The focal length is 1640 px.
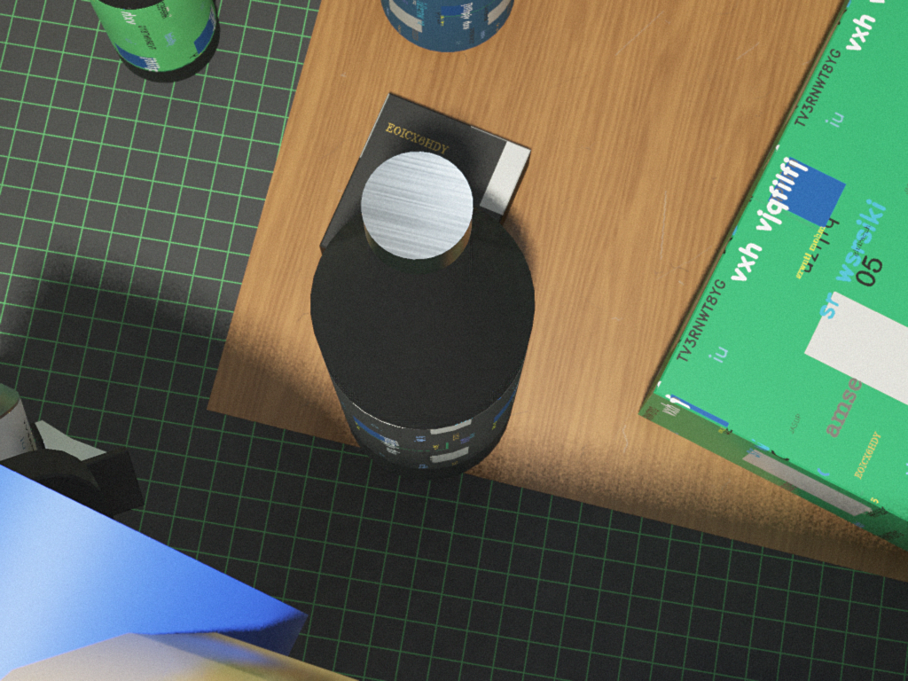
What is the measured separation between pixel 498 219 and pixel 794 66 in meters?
0.163

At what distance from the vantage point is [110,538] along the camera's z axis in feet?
0.951

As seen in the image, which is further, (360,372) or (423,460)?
(423,460)

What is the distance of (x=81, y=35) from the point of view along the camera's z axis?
2.521ft

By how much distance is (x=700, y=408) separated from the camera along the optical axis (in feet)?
2.213

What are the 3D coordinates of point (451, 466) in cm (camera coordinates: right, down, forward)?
(-0.1, 5.3, 69.1)

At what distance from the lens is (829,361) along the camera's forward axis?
0.679 meters

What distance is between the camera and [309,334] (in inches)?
29.10

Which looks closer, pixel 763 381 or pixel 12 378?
pixel 763 381

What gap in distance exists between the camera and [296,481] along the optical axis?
0.726 m

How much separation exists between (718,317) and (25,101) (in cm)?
33.6

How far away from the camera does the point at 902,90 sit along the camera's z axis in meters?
0.703

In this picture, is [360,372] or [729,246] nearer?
[360,372]

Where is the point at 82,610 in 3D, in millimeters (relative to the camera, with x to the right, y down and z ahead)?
(-65, 48, 288)

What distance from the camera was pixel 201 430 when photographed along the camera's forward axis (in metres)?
0.731

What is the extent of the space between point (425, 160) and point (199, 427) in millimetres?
320

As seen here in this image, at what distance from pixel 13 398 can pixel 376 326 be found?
13.8cm
